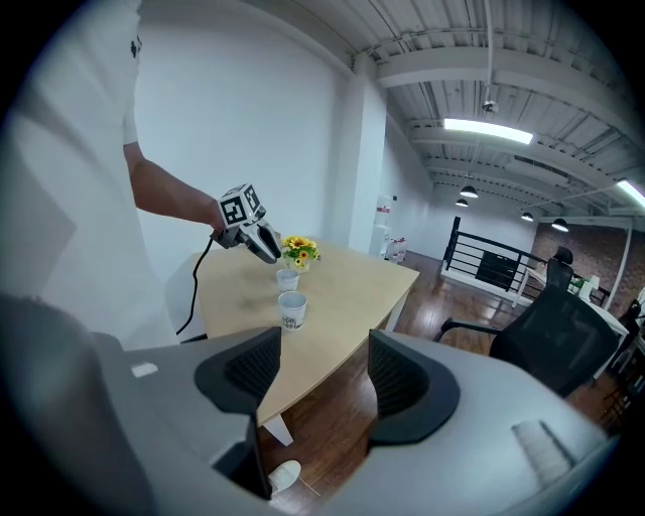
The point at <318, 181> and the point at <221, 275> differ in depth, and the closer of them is the point at <221, 275>.
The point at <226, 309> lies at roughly 0.42 meters from the camera.
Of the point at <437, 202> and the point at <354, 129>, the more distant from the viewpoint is the point at <437, 202>.
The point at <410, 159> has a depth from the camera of 2.69 meters.
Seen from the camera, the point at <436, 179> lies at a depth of 3.96 meters.
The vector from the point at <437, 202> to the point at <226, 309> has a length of 5.80 meters.
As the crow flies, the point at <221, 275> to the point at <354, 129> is 1.61 meters.
